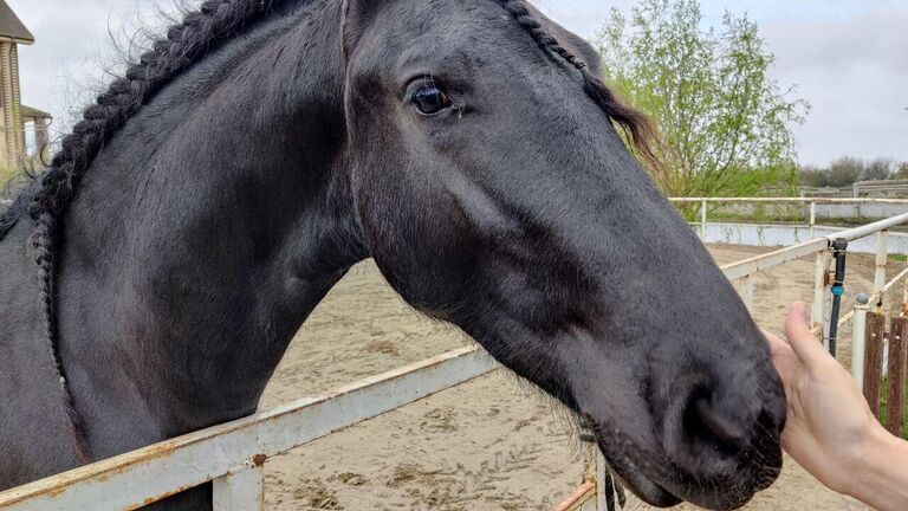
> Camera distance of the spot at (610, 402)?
1.23 m
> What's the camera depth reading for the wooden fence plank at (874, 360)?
4.00 m
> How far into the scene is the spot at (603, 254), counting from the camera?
1.24 m
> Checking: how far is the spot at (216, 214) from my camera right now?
1.56 m
